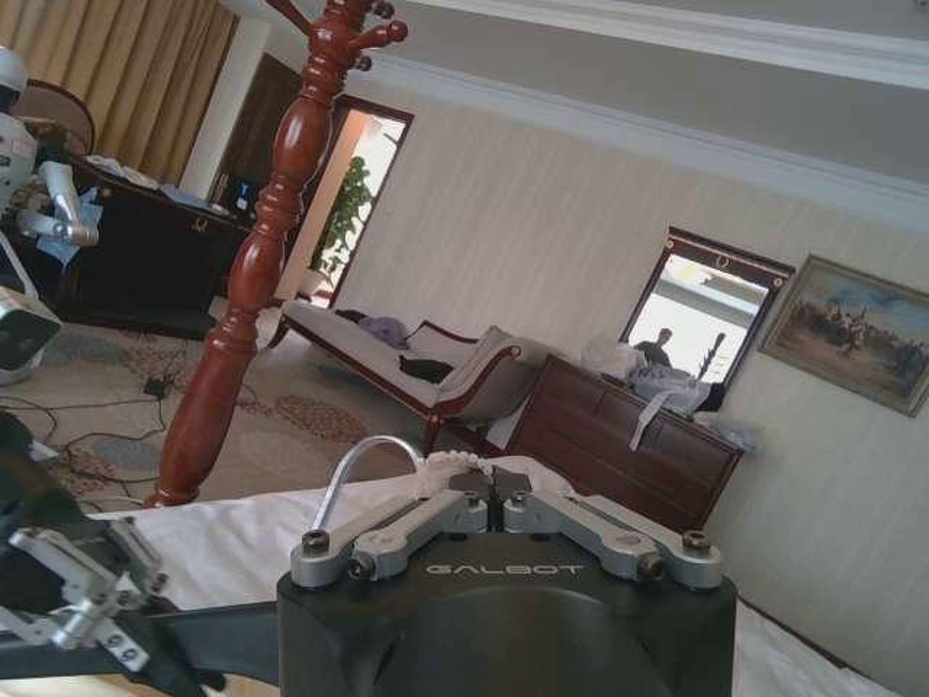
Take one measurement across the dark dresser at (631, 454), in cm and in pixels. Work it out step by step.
Physical size ≈ 113.4 cm
Edges: (529, 403), (717, 497)
Apparent size = √((717 − 529)² + (497 − 403)²) = 210 px
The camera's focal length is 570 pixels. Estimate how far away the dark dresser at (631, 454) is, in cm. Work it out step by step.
Depth = focal length × physical size ÷ apparent size = 570 × 113.4 ÷ 210 = 307.8 cm
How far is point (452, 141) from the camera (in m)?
4.528
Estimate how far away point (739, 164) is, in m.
3.449
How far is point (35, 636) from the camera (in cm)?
25.8
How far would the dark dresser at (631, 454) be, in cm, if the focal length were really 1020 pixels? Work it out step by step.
Depth = focal length × physical size ÷ apparent size = 1020 × 113.4 ÷ 210 = 550.8 cm
